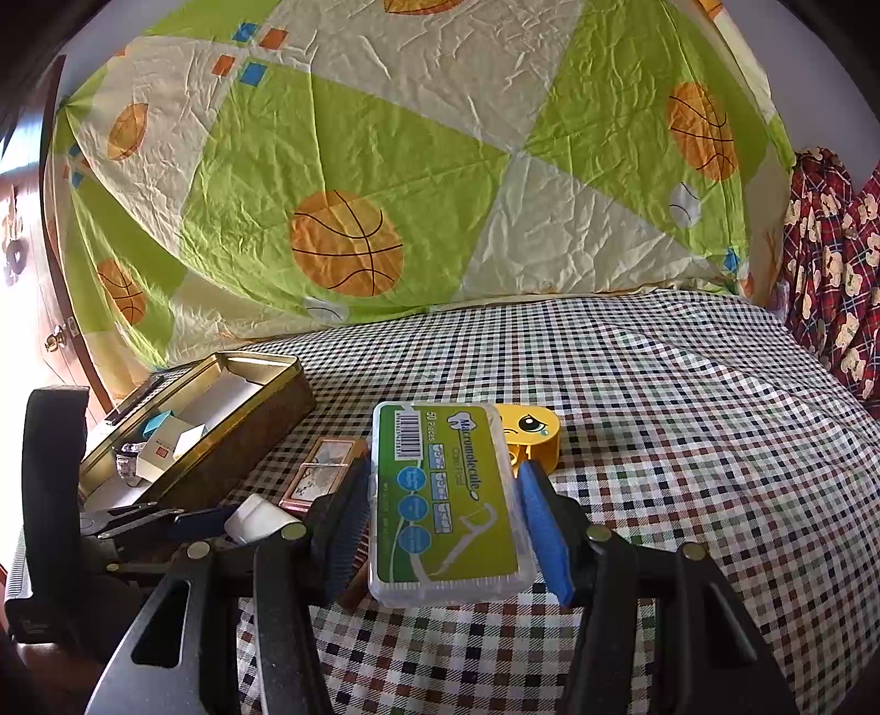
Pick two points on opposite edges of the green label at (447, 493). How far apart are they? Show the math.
Actual size ≈ 4.1 cm
Edge pixels: (378, 493), (504, 493)
Apparent size = 504 - 378 = 126 px
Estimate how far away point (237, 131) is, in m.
0.309
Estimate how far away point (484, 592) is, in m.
0.084
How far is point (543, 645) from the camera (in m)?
0.110
